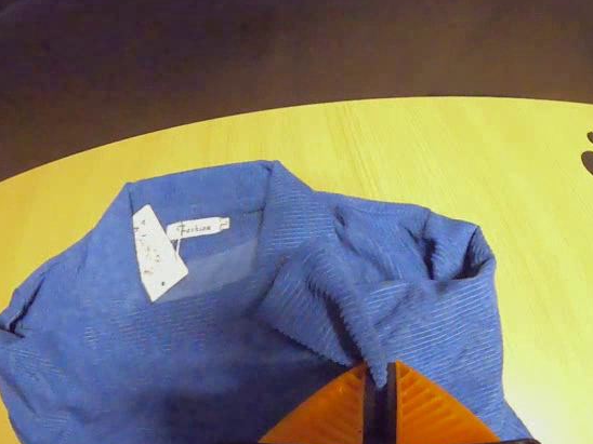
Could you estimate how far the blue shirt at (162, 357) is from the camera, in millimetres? approximately 201 millimetres
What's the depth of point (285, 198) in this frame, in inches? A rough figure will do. approximately 10 inches
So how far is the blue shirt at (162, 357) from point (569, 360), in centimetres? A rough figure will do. approximately 30 centimetres
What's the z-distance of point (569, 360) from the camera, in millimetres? approximately 188 millimetres
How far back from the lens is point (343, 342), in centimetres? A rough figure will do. approximately 16 centimetres
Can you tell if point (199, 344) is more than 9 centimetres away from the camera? yep
